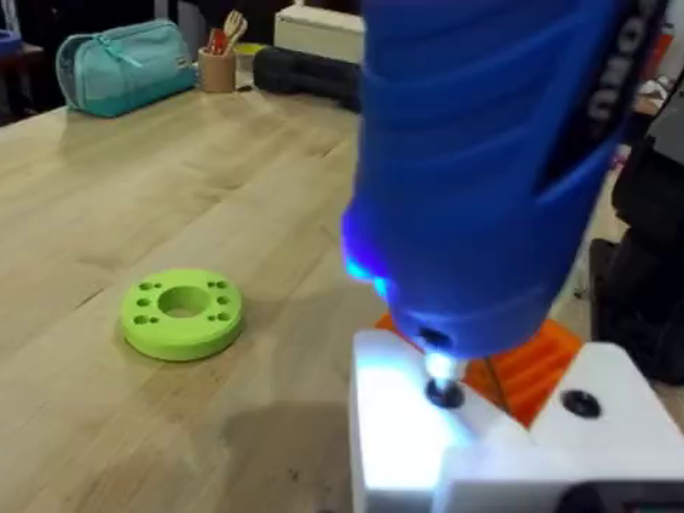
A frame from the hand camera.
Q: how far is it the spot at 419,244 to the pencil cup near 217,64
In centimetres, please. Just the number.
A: 80.4
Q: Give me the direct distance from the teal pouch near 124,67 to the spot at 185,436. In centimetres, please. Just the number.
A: 58.3
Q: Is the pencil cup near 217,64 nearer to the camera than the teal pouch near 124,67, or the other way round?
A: teal pouch
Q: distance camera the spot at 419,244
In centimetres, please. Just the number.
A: 11.1
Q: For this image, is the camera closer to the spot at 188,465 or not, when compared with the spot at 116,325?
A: Yes.
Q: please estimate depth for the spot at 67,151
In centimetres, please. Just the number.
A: 60.8
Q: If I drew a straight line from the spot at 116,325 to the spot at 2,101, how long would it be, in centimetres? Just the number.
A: 251.8
